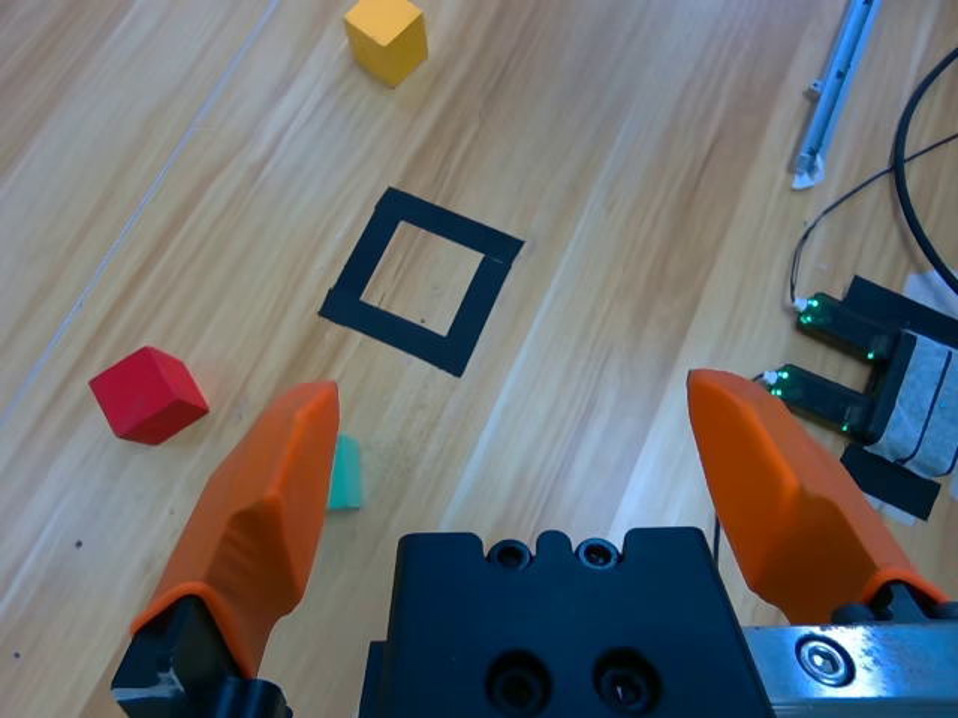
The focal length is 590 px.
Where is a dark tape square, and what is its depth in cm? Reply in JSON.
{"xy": [422, 278], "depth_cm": 38.7}
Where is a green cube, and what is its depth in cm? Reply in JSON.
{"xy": [346, 473], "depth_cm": 33.6}
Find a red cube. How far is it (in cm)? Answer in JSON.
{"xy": [147, 395], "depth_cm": 33.3}
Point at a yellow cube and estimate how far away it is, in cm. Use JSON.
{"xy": [386, 39], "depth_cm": 38.7}
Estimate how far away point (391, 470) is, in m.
0.356
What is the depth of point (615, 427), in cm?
35.8
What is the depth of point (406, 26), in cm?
39.0
